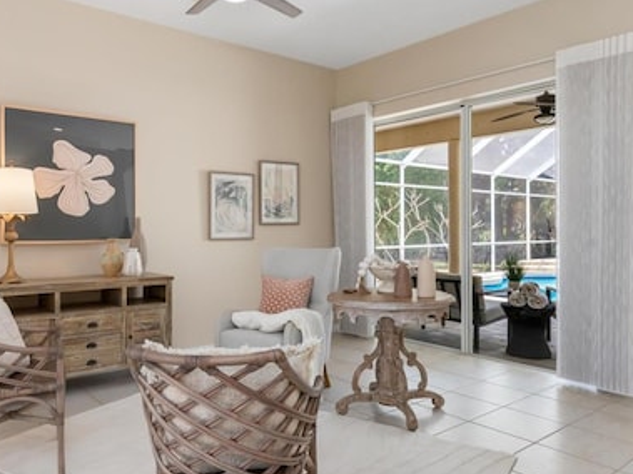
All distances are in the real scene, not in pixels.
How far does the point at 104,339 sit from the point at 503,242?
11.7ft

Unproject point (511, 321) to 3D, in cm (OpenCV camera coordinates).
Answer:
(179, 77, 491)

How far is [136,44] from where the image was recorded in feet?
14.9

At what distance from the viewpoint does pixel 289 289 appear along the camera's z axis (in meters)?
3.99

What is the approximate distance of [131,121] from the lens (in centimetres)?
452

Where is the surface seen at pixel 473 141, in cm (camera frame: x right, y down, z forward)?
(149, -92, 502)

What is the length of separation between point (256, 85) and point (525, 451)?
4.11m

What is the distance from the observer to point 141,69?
4585mm

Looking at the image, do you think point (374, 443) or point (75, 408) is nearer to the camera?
point (374, 443)

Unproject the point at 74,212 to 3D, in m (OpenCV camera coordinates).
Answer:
(-1.96, -0.20, 4.17)

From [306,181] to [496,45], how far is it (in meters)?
2.39

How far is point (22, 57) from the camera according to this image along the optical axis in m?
3.96

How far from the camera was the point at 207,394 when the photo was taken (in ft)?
5.12

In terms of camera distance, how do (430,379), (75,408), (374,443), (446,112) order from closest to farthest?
1. (374,443)
2. (75,408)
3. (430,379)
4. (446,112)

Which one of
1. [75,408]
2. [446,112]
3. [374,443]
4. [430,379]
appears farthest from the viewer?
[446,112]

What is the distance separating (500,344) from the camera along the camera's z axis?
207 inches

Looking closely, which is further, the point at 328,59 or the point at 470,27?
the point at 328,59

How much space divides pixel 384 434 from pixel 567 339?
184 centimetres

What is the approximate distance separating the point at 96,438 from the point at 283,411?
1.96m

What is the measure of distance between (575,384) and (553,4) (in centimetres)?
298

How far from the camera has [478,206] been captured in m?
5.03

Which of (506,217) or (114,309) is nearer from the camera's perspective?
(114,309)

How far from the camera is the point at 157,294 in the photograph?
4354 mm
